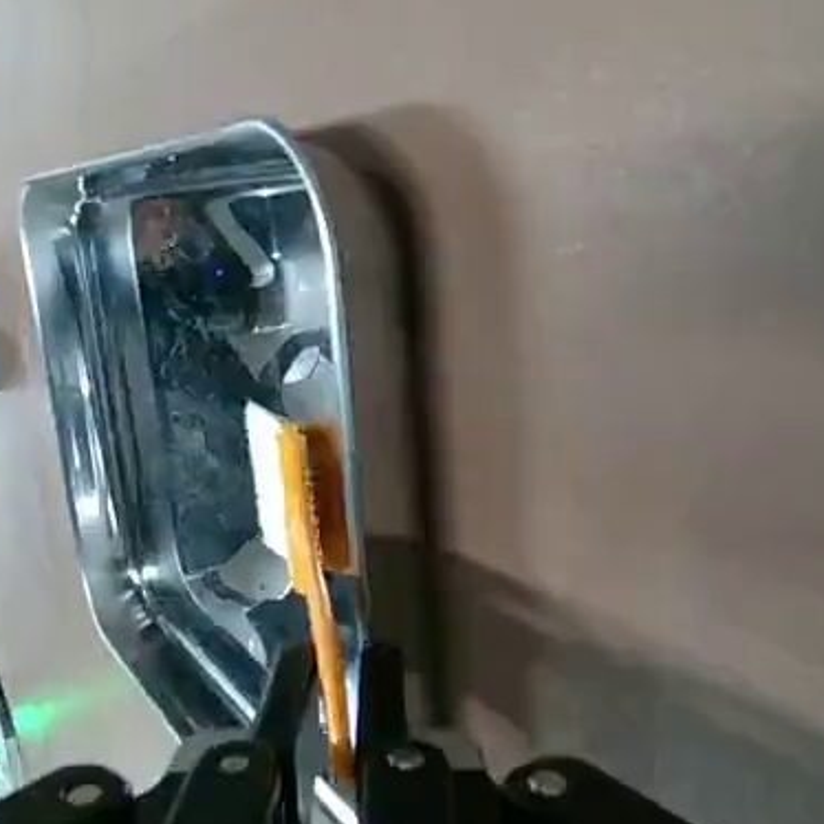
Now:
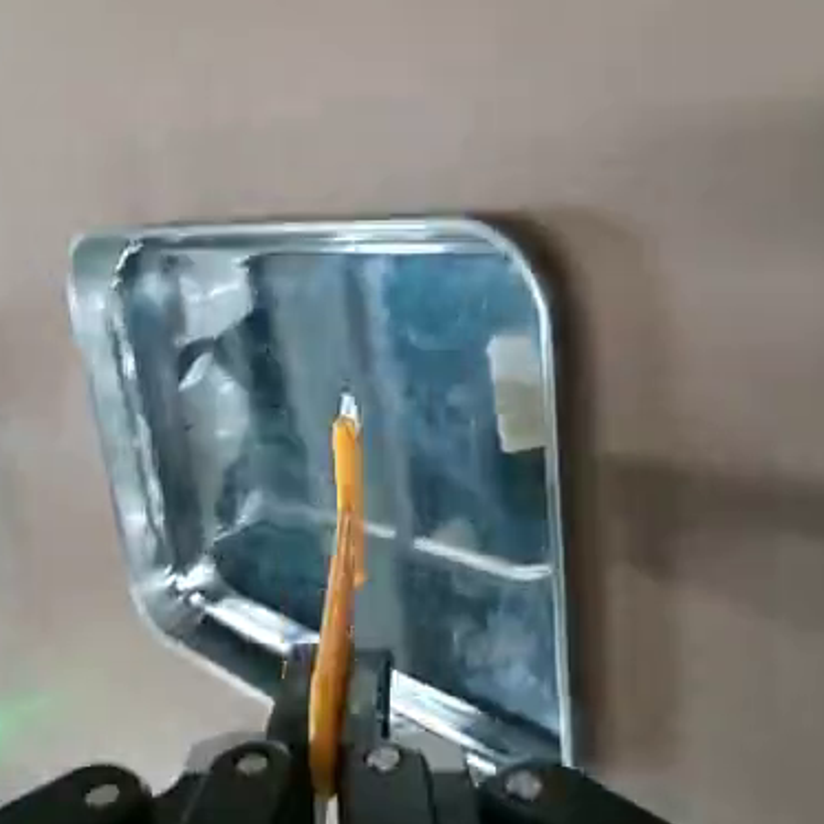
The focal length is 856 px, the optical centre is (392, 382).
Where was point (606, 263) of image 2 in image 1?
[446, 181]
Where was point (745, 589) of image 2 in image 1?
[609, 676]
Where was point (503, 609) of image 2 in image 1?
hidden
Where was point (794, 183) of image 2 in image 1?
[651, 25]
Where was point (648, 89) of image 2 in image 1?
out of view
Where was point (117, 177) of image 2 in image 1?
[78, 124]
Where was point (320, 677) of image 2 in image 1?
on the gripper
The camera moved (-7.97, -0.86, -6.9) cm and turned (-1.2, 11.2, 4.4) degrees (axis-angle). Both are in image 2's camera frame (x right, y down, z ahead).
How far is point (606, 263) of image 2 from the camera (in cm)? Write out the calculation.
Match in image 1: (446, 181)
Lens distortion: small
Without the rotation = (446, 181) rotated by (1.2, -11.2, -4.4) degrees = (261, 163)
Parallax in x = 261 - 606 = -345 px
Pixels from centre = 261 - 392 = -131 px
Depth = (focal length * move right - pixels from centre * move ahead) / parallax = (856 * (-7.97) - (-131) * (-6.9)) / (-345) = (-6822.32 - 903.9) / (-345) = -7726.22 / (-345) = 22.4 cm
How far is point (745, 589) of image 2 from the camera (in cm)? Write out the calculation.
Match in image 1: (609, 676)
Lens distortion: small
Without the rotation = (609, 676) rotated by (1.2, -11.2, -4.4) degrees = (457, 637)
Parallax in x = 457 - 745 = -288 px
Pixels from centre = 457 - 392 = 65 px
Depth = (focal length * move right - pixels from centre * move ahead) / parallax = (856 * (-7.97) - 65 * (-6.9)) / (-288) = (-6822.32 - (-448.5)) / (-288) = -6373.82 / (-288) = 22.1 cm
